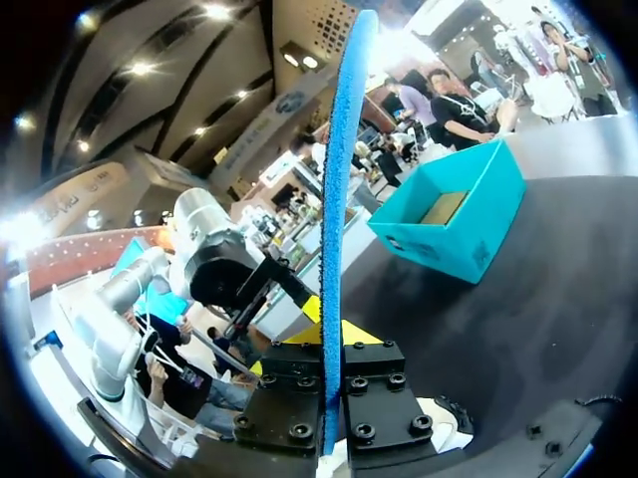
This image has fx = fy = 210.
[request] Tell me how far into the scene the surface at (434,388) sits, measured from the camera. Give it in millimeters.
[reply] Around 233 millimeters.
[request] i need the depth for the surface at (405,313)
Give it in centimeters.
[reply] Around 42 centimeters.
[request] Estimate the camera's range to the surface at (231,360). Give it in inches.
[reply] Around 50 inches.
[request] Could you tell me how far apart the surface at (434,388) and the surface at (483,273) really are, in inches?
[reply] Around 9 inches.
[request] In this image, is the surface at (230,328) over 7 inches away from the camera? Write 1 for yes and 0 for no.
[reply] 1
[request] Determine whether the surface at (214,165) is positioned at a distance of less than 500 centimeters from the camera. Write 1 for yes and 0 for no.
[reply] 0
